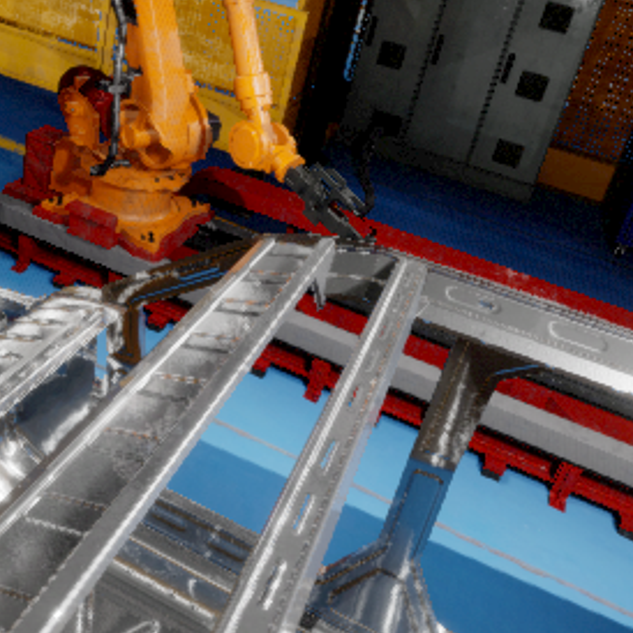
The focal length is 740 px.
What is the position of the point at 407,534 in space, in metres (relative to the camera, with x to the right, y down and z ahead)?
(0.24, 0.58, 2.29)

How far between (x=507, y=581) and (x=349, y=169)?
461cm

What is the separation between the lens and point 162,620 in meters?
2.55

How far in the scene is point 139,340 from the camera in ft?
7.31

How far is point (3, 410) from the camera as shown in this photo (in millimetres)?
1664

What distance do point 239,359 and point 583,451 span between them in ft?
10.0

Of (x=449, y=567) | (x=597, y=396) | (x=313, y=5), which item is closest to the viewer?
(x=449, y=567)

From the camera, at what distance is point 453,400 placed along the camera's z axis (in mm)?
1934

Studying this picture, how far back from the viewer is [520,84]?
7.14 meters

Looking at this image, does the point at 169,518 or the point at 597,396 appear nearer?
the point at 169,518

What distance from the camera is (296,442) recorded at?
3901 millimetres

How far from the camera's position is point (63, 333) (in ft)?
6.25

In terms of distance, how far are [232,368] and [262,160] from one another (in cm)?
250

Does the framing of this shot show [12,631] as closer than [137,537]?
Yes

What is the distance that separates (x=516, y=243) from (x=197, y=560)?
4.93m

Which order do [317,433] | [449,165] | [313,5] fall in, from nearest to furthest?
[317,433] < [313,5] < [449,165]

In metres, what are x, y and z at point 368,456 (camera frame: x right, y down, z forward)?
(0.24, 0.65, 3.97)

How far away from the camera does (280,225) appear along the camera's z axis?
19.4 ft

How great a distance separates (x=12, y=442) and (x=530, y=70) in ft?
20.2

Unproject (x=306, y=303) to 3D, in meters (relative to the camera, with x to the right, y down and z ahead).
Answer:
(-0.08, -0.11, 4.68)

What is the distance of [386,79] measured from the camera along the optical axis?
7.50m

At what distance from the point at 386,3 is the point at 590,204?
3.11 m

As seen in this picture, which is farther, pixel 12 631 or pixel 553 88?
pixel 553 88
